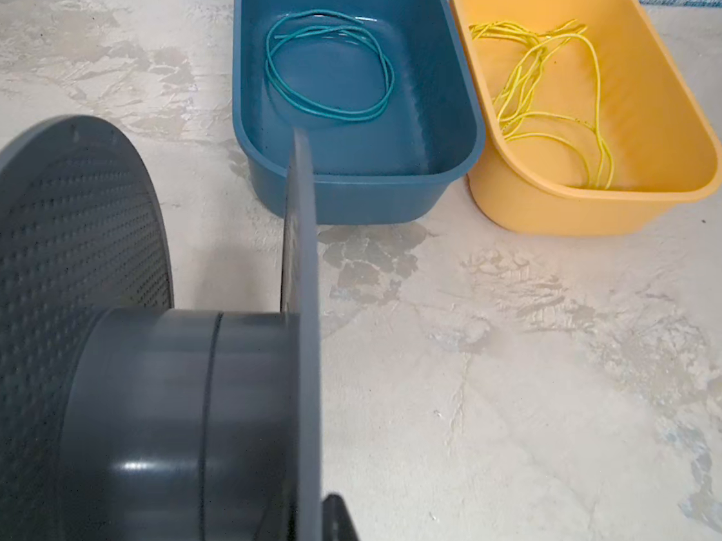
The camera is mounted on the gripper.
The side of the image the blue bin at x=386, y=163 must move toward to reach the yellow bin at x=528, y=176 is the right.
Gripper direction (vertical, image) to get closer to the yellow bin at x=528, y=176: up.
